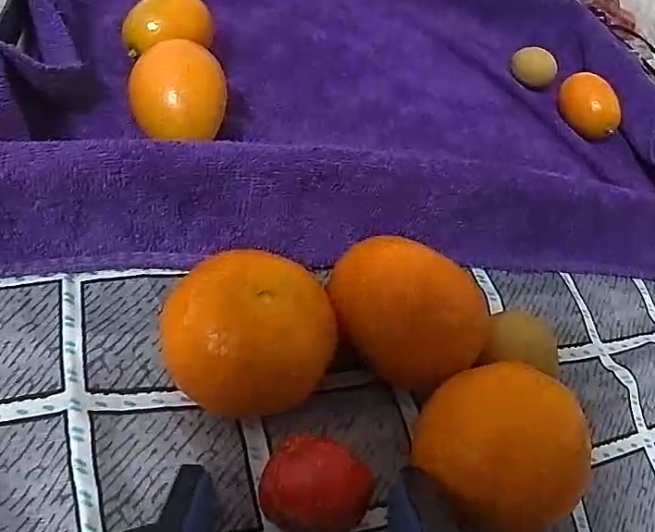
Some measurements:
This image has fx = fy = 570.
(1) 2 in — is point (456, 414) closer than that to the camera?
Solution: No.
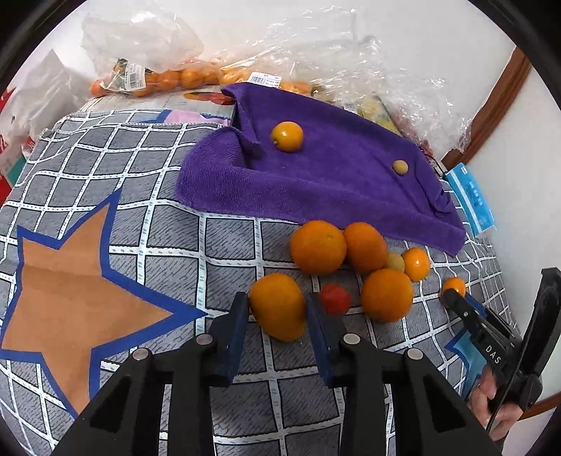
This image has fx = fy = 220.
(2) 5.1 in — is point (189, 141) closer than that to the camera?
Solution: No.
